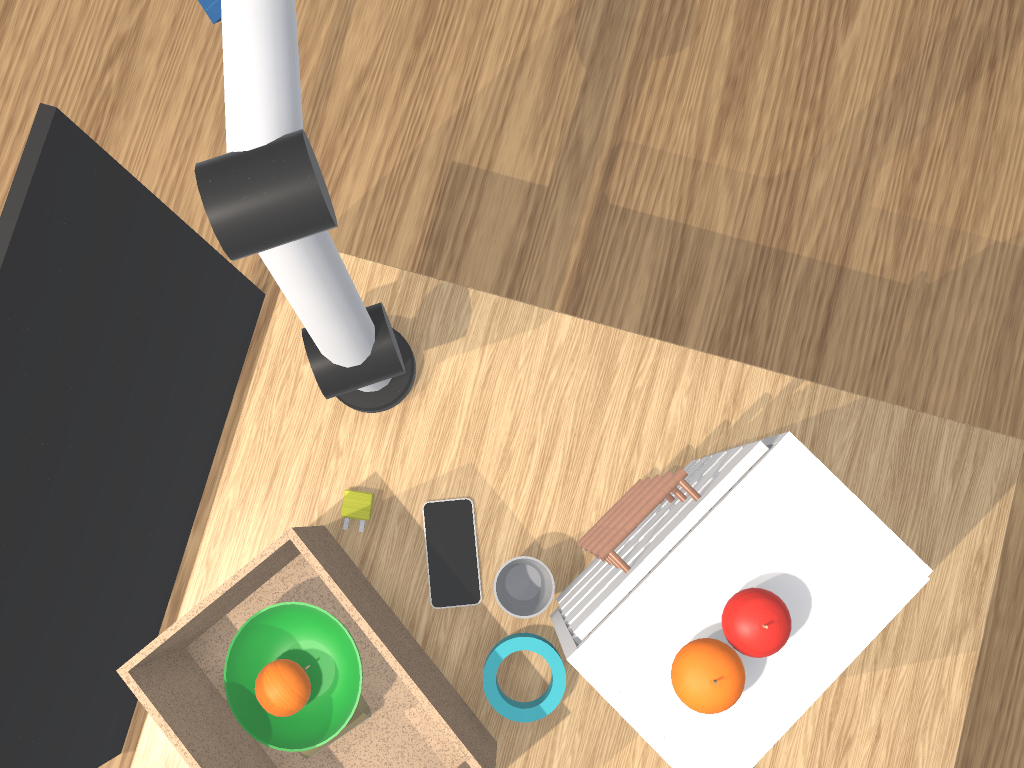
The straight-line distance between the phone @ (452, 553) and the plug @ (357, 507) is 0.5 feet.
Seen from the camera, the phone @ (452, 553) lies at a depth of 4.7 feet.
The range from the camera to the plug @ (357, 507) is 4.7 feet.
